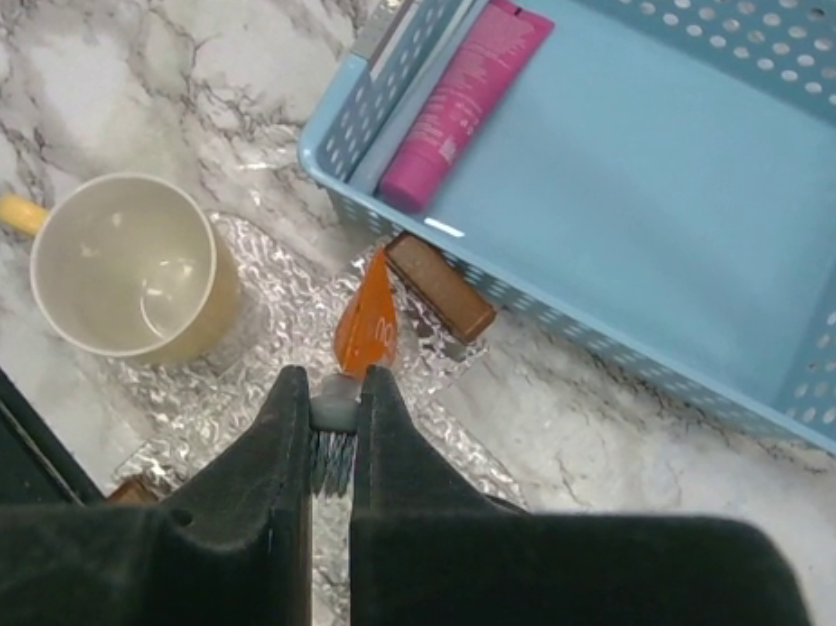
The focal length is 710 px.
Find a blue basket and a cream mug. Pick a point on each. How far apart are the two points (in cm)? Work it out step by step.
Blue basket: pixel (696, 190), depth ≈ 41.1 cm
Cream mug: pixel (134, 271), depth ≈ 38.9 cm
Gap in the image plane ≈ 32.3 cm
Depth gap = 41.1 − 38.9 = 2.2 cm
Distance = √(gap in the image plane² + depth gap²) = √(32.3² + 2.2²) = 32.4 cm
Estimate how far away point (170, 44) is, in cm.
43.6
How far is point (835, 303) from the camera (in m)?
0.382
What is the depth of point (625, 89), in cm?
42.3
